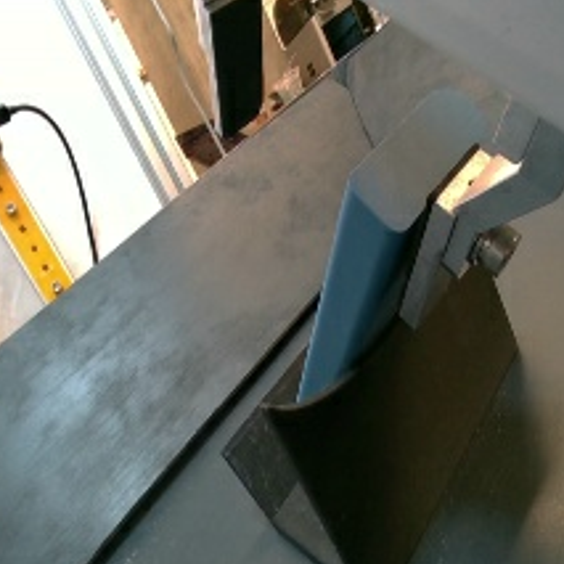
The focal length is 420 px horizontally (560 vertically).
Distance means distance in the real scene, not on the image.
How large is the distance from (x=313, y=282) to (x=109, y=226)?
0.29 meters

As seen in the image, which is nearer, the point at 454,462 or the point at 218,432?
the point at 454,462

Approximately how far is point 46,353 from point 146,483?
0.15 meters

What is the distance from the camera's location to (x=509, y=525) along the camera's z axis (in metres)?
0.14

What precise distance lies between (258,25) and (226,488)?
22.4 centimetres

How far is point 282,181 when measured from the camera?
50.2 centimetres

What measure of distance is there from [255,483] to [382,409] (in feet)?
0.32

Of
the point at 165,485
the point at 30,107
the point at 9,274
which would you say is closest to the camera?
the point at 165,485

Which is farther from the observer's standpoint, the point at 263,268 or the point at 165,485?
the point at 263,268

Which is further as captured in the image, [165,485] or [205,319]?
[205,319]

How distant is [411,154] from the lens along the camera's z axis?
0.358 ft

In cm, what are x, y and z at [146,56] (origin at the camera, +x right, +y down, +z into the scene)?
(-106.7, -133.6, 328.3)

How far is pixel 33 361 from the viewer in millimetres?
393

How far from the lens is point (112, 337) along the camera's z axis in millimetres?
401

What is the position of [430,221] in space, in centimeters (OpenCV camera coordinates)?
(3.8, -1.2, 10.4)

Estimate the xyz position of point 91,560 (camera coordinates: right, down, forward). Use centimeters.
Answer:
(-14.0, 15.4, 30.6)

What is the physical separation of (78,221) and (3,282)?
3.89 inches

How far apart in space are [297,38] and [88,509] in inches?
112.57

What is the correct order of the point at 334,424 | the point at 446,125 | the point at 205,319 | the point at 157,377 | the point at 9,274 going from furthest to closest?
the point at 9,274
the point at 205,319
the point at 157,377
the point at 334,424
the point at 446,125

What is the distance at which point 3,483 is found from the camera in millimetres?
337

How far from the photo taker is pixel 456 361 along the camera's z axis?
0.18 meters

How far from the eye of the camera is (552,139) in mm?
76

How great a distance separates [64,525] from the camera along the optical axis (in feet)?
1.05
